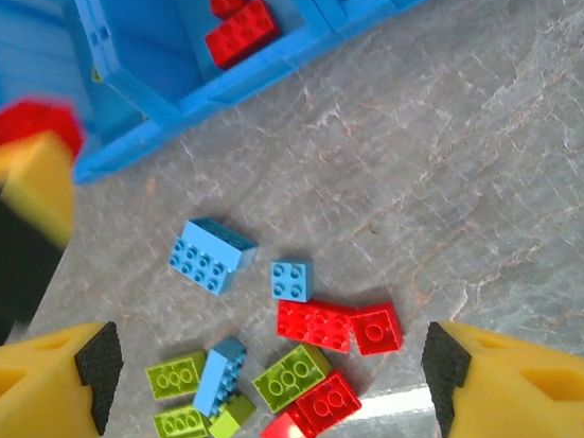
### Estimate the actual length of the light blue rectangular brick at (212, 238).
approximately 0.069 metres

### Any idea how far the red block at (251, 28) is from the light blue rectangular brick at (212, 238)?
approximately 0.187 metres

### The red block at (251, 28) — depth?
approximately 0.357 metres

